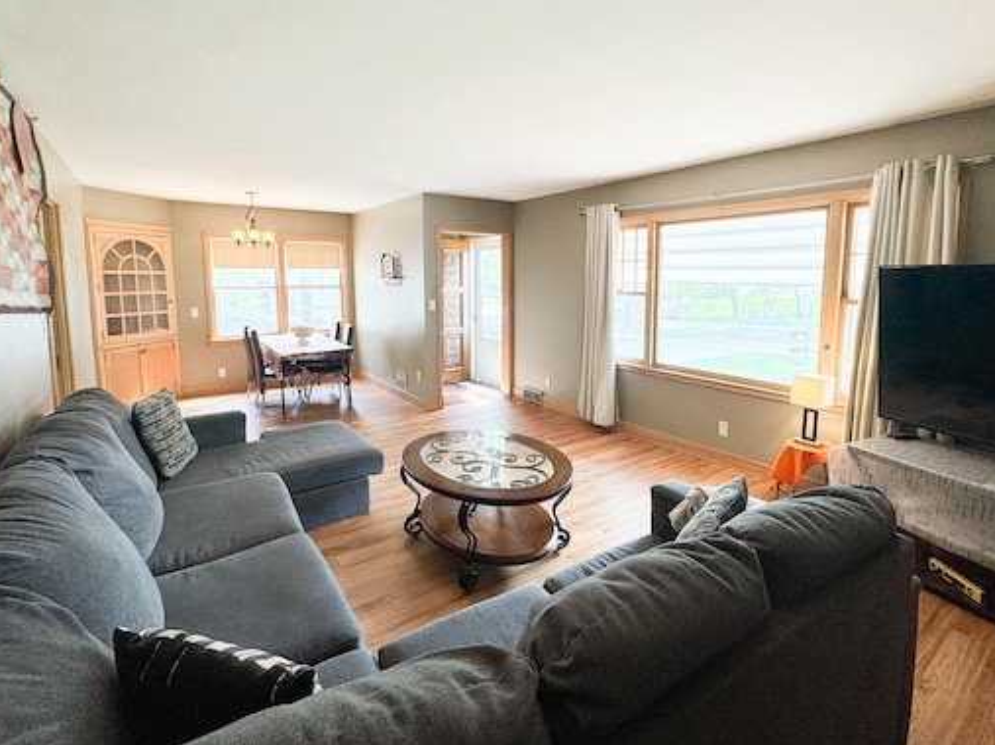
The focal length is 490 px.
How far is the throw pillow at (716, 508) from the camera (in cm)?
144.0
